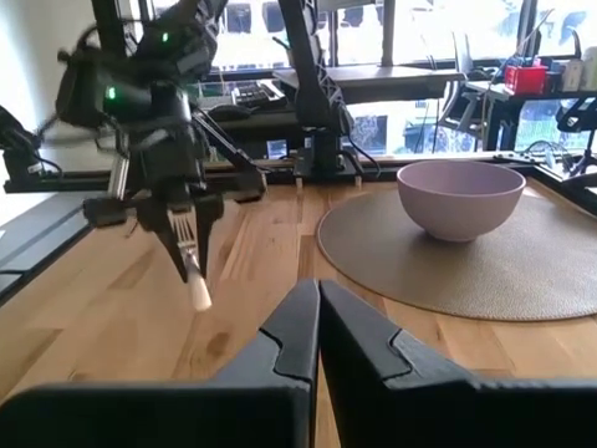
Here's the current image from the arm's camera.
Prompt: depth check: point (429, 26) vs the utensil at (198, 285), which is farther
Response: point (429, 26)

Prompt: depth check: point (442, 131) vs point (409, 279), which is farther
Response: point (442, 131)

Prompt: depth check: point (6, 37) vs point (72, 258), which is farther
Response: point (6, 37)

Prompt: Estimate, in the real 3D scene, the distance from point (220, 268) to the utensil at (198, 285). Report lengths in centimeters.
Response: ~8.1cm

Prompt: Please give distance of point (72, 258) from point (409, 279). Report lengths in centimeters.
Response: ~41.3cm

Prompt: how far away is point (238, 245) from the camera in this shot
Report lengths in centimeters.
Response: ~51.8cm

